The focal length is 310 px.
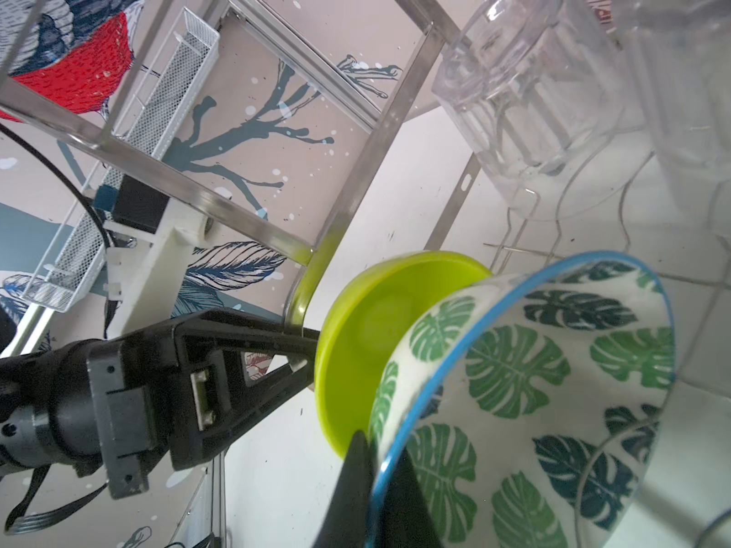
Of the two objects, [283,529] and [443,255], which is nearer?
[443,255]

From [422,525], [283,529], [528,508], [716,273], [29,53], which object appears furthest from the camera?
[29,53]

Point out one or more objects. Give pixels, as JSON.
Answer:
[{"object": "tumblers", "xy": [524, 108]}, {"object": "leaf bowl", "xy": [533, 379]}]

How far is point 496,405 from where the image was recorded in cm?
13.2

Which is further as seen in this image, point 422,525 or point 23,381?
point 23,381

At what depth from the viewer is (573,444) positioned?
0.127 metres

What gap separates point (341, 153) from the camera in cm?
68.6

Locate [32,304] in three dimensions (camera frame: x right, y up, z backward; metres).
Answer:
(-0.536, -0.046, -0.520)

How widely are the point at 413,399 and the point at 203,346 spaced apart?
13.2 cm

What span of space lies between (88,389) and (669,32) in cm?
25.7

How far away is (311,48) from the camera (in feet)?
1.937

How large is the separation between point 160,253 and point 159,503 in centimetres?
73.2

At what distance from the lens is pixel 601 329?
11.8cm

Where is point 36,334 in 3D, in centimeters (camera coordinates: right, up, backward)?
(-51.8, -8.9, -51.0)

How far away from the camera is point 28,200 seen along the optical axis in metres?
0.508

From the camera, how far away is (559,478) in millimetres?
126

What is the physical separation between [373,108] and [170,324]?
2.050ft

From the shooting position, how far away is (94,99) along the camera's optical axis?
1.693 feet
